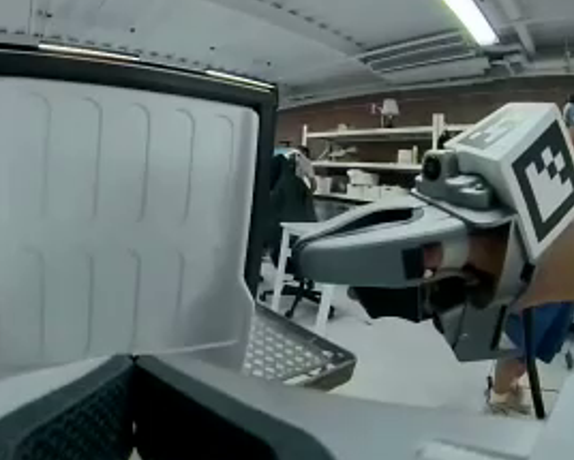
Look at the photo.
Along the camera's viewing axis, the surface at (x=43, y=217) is 276 millimetres out.
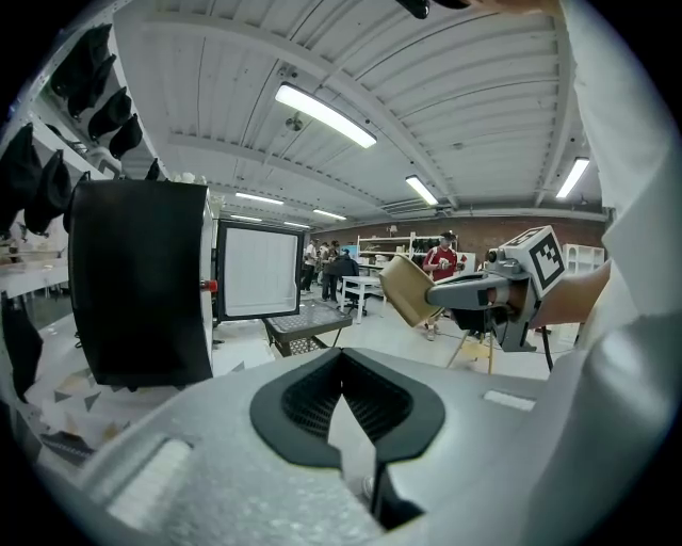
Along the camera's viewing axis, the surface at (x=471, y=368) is 1460 millimetres out.
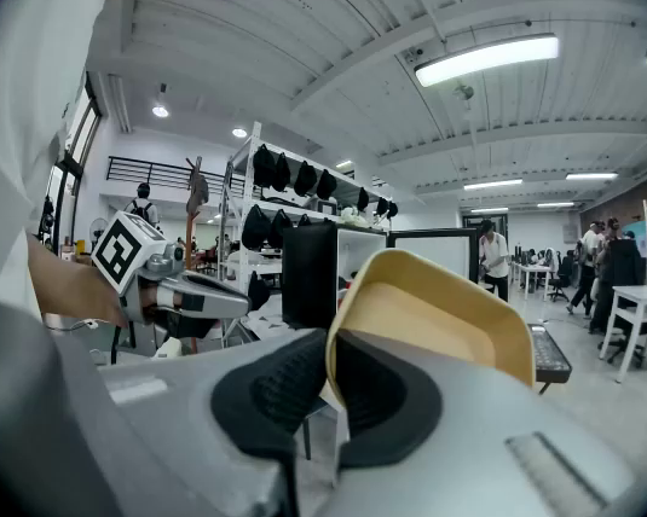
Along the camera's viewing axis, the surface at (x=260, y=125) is 1045 millimetres out.
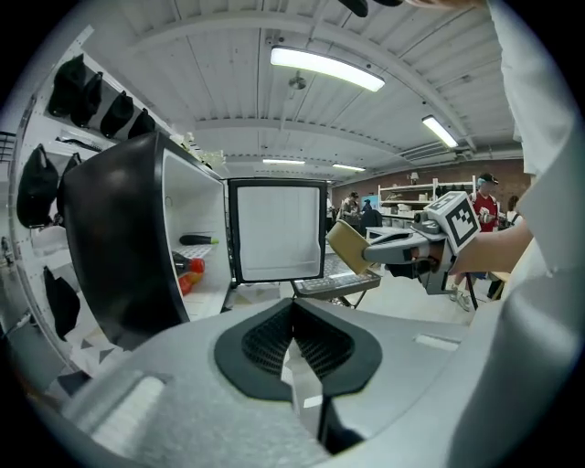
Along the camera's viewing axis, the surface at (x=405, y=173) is 3284 millimetres out.
